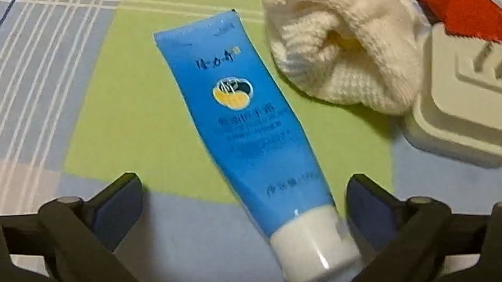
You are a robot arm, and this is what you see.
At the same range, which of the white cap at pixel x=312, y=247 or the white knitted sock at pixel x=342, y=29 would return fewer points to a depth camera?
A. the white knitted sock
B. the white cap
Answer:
B
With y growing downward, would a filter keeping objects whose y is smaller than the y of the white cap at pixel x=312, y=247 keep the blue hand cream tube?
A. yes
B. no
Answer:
A
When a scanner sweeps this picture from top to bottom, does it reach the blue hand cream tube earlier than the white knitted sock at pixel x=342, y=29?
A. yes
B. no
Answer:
B
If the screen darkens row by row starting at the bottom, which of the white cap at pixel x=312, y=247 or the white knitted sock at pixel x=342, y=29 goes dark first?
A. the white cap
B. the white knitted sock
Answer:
A
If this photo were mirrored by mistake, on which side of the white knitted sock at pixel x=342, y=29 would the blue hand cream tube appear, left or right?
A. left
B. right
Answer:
B
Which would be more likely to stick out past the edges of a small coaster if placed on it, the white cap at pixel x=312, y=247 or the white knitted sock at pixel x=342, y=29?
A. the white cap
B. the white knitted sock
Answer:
B
